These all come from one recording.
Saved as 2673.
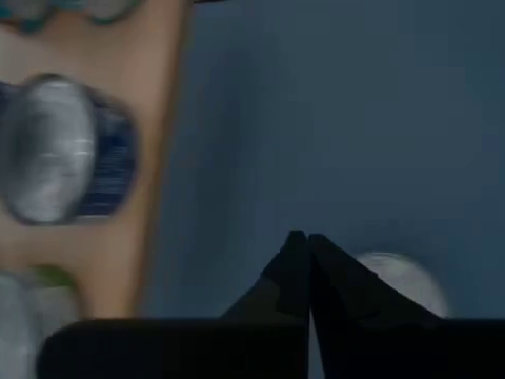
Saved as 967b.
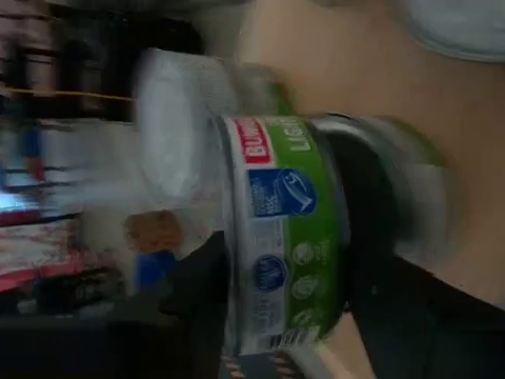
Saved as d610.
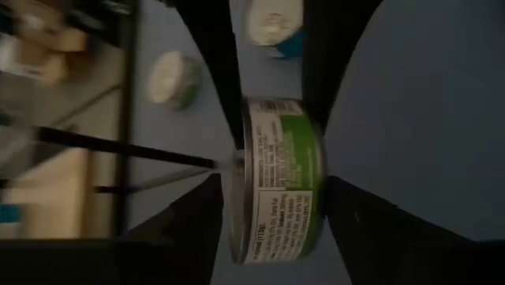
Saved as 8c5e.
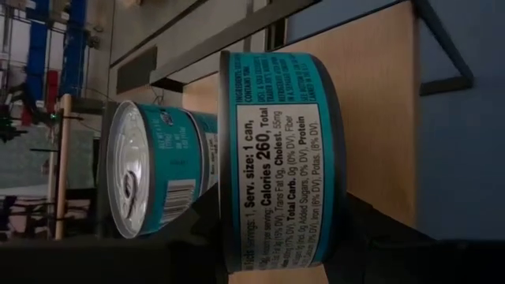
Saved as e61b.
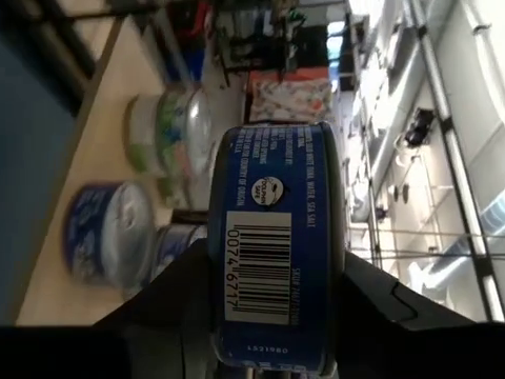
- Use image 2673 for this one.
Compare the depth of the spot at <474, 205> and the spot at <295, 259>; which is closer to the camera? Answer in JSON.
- {"value": "spot at <295, 259>"}
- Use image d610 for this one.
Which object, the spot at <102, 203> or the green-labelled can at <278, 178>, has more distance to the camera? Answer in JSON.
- {"value": "spot at <102, 203>"}
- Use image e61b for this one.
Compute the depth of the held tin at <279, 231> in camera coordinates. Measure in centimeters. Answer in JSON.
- {"value_cm": 8.2}
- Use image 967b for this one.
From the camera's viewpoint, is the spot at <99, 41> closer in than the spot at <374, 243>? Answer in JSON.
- {"value": false}
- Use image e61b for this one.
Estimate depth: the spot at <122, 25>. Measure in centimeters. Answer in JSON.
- {"value_cm": 30.2}
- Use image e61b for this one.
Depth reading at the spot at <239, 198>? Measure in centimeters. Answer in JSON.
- {"value_cm": 8.6}
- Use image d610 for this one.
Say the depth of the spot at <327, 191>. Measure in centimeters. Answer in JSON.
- {"value_cm": 10.2}
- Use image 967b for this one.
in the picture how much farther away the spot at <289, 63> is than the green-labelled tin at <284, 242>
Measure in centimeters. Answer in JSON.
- {"value_cm": 10.8}
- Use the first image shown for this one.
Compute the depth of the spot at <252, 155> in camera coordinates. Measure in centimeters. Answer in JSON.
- {"value_cm": 33.8}
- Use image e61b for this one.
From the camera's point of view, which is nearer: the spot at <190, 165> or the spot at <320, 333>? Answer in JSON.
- {"value": "spot at <320, 333>"}
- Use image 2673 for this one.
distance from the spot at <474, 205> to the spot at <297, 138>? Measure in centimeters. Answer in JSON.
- {"value_cm": 15.8}
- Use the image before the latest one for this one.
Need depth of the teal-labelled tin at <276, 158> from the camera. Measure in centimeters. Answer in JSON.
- {"value_cm": 6.7}
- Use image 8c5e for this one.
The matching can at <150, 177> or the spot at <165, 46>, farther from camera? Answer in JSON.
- {"value": "spot at <165, 46>"}
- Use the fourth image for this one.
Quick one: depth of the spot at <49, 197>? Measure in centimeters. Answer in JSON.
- {"value_cm": 213.7}
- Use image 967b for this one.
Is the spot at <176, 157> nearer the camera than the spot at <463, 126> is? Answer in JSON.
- {"value": false}
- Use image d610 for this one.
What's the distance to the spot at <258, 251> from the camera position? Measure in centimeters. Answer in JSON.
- {"value_cm": 10.5}
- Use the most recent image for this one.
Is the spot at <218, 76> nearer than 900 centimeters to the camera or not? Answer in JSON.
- {"value": true}
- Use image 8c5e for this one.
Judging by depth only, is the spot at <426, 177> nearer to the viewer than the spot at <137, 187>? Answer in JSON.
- {"value": false}
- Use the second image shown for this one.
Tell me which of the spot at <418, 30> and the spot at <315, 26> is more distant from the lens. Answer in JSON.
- {"value": "spot at <315, 26>"}
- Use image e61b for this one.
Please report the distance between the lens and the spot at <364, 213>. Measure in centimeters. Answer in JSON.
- {"value_cm": 512.5}
